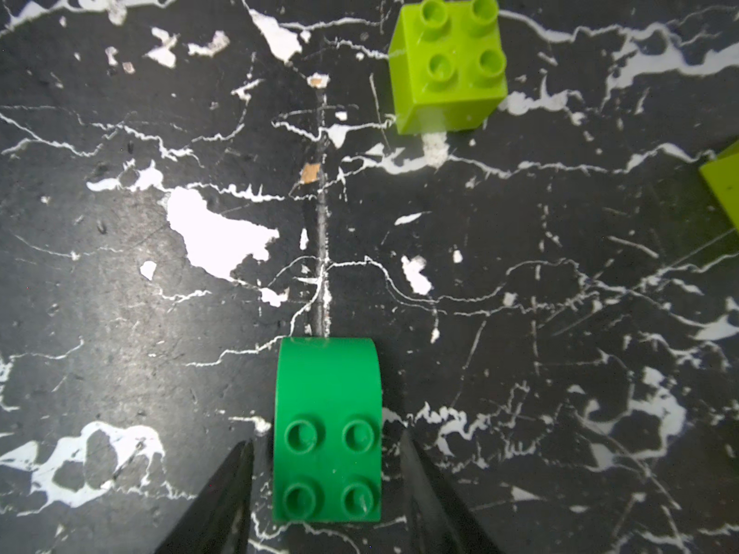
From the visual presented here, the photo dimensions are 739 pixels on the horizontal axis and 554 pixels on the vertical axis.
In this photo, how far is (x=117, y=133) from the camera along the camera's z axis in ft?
0.321

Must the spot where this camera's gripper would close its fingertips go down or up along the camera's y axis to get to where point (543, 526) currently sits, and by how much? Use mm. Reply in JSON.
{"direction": "down", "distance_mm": 31}

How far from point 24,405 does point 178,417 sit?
50mm

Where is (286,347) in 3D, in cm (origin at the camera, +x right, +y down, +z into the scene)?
(-2.7, 2.1, 9.7)

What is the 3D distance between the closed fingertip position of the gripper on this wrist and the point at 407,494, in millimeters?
23

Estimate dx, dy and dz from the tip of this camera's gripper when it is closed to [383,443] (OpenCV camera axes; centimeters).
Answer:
(1.6, 0.2, 1.6)

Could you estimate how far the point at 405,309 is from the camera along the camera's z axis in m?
0.114

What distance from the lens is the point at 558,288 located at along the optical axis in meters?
0.126

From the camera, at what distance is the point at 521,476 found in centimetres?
11.8

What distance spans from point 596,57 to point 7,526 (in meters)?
0.261

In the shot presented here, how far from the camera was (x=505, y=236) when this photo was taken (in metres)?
0.123

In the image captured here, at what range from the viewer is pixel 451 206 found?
0.393 ft

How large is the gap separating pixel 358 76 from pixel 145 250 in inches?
3.77

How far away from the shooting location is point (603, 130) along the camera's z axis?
0.437 ft

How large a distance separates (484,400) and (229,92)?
137 mm

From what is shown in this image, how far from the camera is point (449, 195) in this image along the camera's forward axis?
0.120m

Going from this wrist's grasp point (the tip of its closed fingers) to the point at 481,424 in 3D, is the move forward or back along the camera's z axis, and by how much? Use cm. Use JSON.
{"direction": "forward", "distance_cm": 2.3}

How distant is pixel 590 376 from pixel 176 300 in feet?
0.496

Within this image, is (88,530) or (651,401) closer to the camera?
(88,530)

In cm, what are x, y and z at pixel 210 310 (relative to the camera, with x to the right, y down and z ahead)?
(-5.5, 1.1, 10.1)

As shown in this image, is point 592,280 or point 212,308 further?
point 592,280

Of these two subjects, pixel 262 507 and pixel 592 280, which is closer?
pixel 262 507

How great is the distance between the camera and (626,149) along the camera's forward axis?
13.4 cm

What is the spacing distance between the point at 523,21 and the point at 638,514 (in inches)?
6.95

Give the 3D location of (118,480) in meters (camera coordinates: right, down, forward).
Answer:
(-0.083, 0.063, 0.092)
